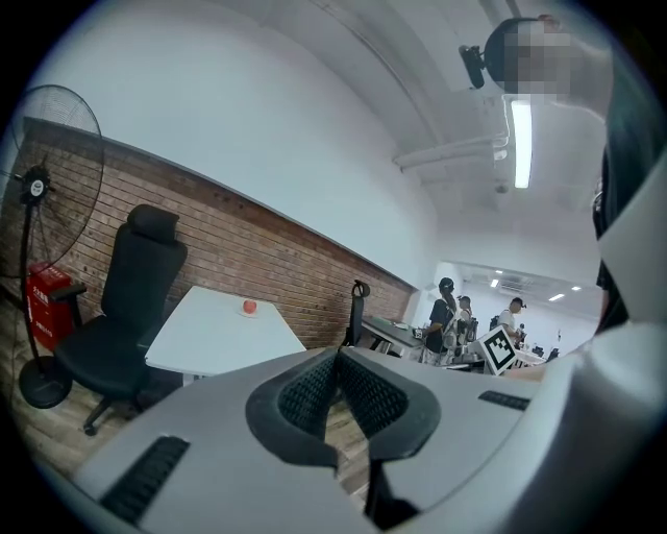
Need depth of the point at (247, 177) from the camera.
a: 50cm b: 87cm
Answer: b
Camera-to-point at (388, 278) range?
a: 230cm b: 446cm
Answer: a
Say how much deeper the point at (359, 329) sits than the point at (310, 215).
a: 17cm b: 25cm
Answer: b
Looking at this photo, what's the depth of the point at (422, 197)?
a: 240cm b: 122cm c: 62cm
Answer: a
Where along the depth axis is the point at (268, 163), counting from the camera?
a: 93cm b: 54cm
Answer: a
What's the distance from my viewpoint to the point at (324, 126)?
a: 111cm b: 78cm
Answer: a
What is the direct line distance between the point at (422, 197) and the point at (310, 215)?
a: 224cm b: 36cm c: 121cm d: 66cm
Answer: a
